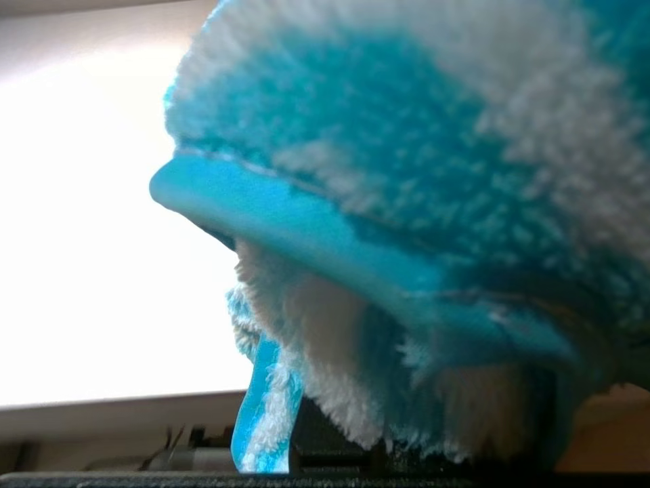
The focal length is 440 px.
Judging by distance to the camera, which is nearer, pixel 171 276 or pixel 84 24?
pixel 171 276

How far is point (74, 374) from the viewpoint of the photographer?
369mm

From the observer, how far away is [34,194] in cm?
48.4

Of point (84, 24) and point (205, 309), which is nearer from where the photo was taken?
point (205, 309)

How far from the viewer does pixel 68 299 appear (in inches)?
16.07

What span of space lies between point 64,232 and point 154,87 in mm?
210

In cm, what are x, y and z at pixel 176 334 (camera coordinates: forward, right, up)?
(37.3, -12.2, -7.5)

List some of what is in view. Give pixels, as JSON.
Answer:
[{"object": "cloth", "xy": [472, 204]}]

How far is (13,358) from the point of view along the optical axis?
1.264 ft

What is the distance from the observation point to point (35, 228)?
458mm

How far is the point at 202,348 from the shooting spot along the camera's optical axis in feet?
1.189

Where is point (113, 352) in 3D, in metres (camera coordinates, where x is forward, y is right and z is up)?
(0.373, -0.173, -0.089)

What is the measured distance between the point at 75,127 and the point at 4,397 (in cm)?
30.8

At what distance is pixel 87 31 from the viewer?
63.8cm

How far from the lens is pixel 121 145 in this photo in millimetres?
504

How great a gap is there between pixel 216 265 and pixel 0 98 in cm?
41.2

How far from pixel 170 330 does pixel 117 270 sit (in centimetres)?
8.7
